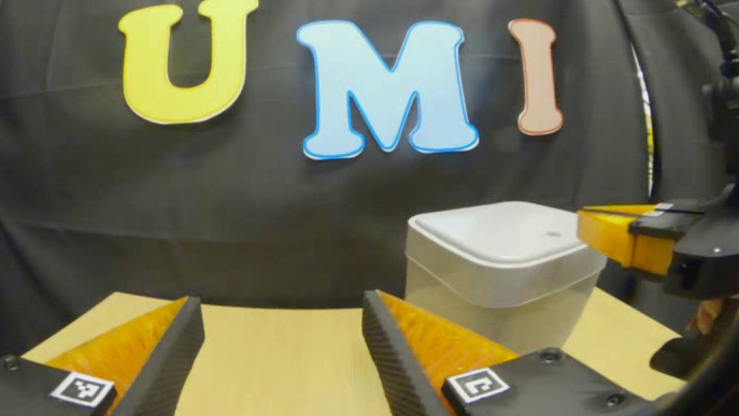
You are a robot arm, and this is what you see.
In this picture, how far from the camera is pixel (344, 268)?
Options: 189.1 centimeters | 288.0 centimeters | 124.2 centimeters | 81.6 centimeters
81.6 centimeters
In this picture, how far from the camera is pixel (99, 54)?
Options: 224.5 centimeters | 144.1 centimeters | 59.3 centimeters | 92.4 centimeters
59.3 centimeters
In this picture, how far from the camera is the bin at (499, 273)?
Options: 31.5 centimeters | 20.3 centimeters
31.5 centimeters
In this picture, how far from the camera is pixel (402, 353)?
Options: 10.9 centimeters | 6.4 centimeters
10.9 centimeters
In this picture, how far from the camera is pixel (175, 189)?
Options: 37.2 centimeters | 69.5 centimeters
69.5 centimeters
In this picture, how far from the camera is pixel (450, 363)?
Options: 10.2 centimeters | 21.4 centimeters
10.2 centimeters
